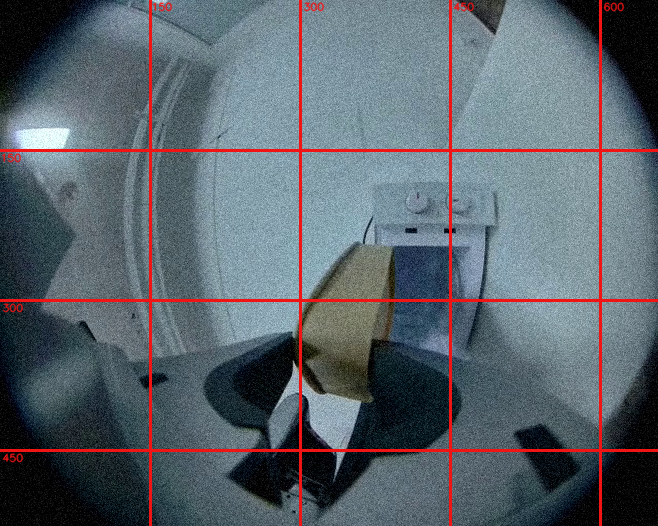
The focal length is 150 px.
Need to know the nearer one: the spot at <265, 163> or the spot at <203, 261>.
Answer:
The spot at <265, 163> is the nearer one.
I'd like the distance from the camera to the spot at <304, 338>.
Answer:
Roughly 9.0 cm.
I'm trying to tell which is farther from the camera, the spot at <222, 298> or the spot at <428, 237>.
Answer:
That would be the spot at <222, 298>.
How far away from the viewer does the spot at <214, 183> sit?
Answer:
Estimated at 105.8 cm.
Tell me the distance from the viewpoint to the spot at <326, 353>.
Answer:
8.6 cm, roughly.
